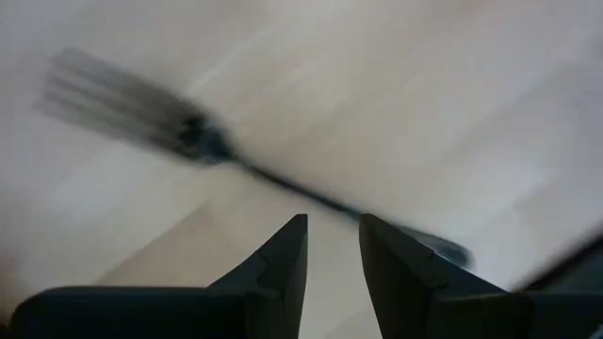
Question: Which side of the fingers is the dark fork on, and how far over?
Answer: 9.9 centimetres left

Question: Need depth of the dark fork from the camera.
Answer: 13.0 centimetres

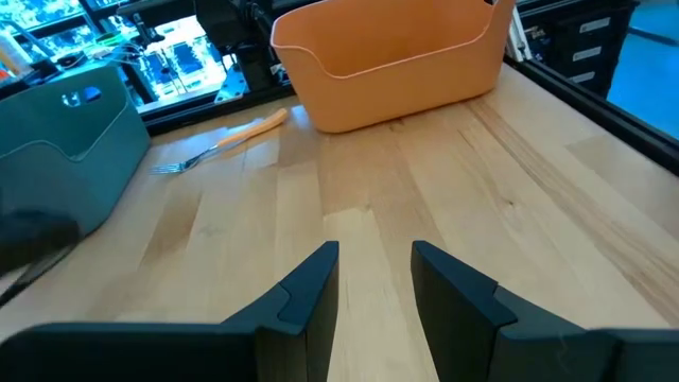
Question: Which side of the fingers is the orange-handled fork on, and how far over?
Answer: 22.9 centimetres left

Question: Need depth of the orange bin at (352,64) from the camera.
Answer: 50.6 centimetres

